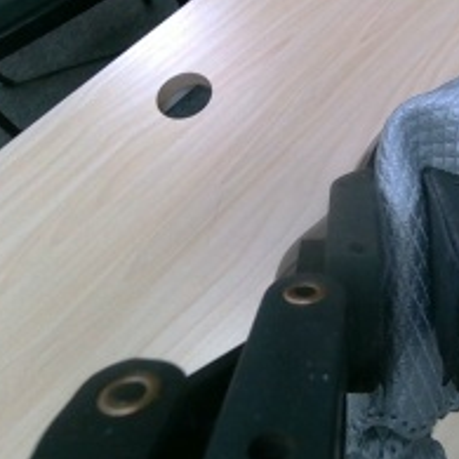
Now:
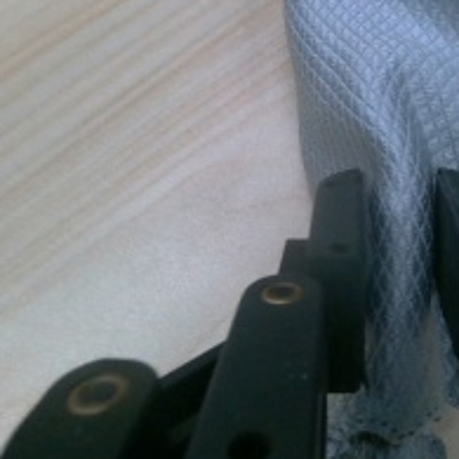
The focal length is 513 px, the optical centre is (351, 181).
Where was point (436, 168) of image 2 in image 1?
moved
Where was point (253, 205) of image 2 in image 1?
out of view
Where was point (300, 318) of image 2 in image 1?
on the gripper
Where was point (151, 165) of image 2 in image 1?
out of view
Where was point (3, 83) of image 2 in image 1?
out of view
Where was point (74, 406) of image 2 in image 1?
on the gripper
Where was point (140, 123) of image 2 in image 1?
out of view
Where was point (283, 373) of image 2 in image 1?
on the gripper
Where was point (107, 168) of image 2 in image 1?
out of view
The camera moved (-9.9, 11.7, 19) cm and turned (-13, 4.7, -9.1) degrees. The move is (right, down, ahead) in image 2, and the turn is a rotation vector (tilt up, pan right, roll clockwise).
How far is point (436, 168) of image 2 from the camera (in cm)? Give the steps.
Match in image 1: it moved, so can't triangulate
Estimated depth ~ 9.6 cm
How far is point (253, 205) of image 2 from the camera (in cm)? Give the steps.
Match in image 1: out of view, so can't triangulate
Estimated depth ~ 13.8 cm
